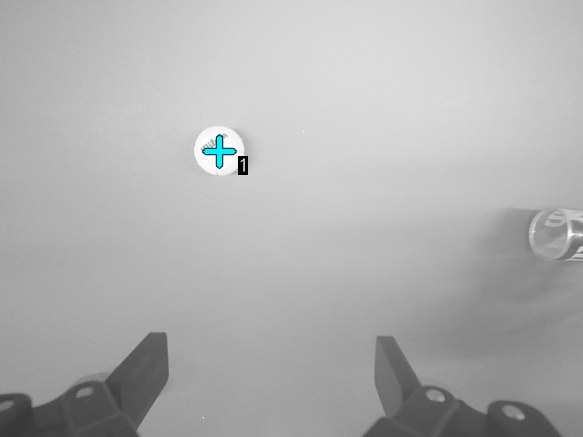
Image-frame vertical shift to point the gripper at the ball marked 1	up
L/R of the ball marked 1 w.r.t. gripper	left
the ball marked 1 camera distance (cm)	47
